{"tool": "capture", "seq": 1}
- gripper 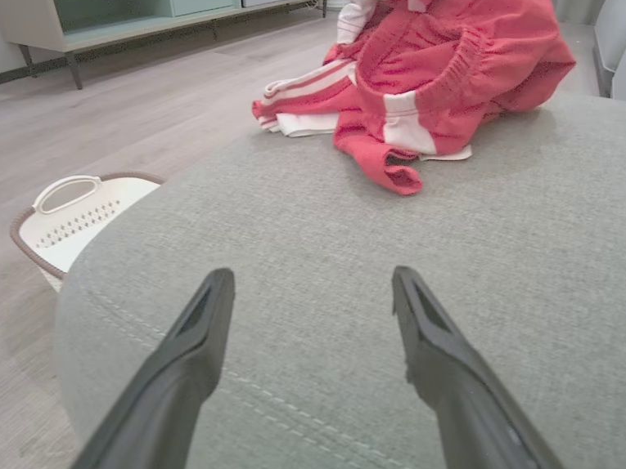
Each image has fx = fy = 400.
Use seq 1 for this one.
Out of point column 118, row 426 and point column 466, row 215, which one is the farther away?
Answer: I'd go with point column 466, row 215.
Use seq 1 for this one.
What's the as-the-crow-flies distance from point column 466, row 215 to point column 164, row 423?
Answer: Around 20.6 centimetres.
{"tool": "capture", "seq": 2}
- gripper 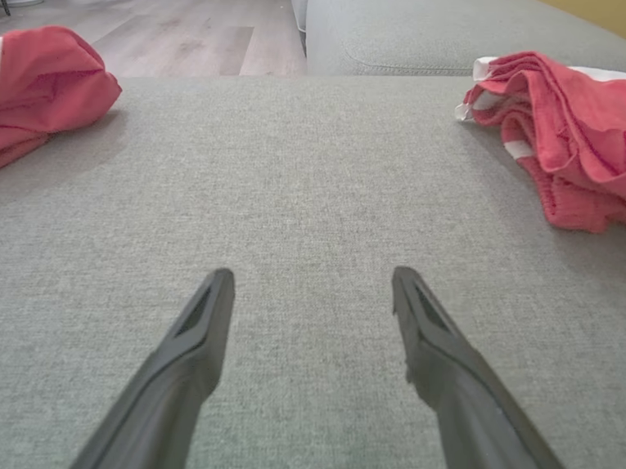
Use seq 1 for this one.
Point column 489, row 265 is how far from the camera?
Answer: I'd estimate 20.2 centimetres.
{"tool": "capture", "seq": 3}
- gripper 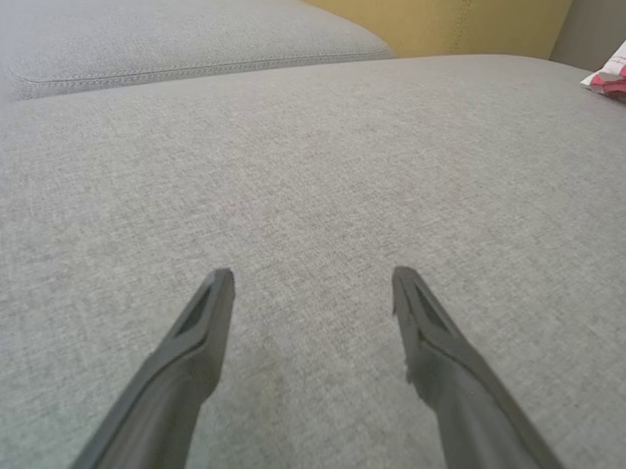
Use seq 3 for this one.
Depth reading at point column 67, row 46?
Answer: Depth: 45.6 centimetres.
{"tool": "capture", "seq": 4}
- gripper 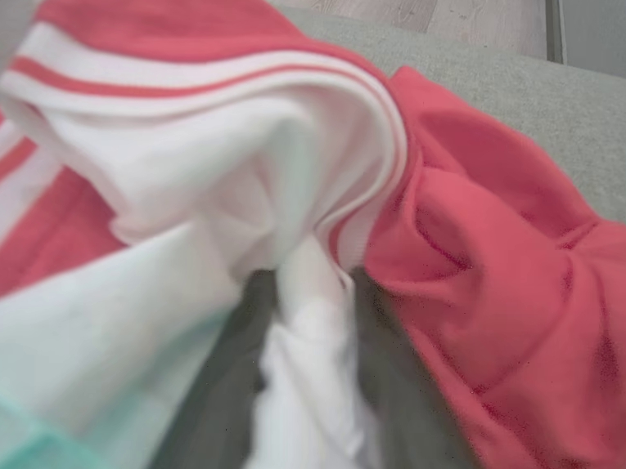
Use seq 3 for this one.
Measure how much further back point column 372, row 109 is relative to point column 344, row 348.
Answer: 13.9 centimetres behind.
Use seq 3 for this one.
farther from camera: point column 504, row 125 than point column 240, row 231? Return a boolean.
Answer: true
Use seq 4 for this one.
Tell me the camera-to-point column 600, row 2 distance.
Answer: It's 55.4 centimetres away.
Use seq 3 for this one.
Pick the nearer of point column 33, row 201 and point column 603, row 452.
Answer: Point column 603, row 452.
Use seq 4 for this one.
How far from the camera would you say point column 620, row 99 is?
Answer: I'd say 19.0 centimetres.
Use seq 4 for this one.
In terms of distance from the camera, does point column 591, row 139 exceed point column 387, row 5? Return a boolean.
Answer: false
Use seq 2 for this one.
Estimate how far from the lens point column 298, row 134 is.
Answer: Point column 298, row 134 sits about 26.6 centimetres away.
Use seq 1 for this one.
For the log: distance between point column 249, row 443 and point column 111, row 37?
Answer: Looks like 178.8 centimetres.
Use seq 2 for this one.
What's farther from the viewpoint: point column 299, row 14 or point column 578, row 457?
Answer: Point column 299, row 14 is deeper.
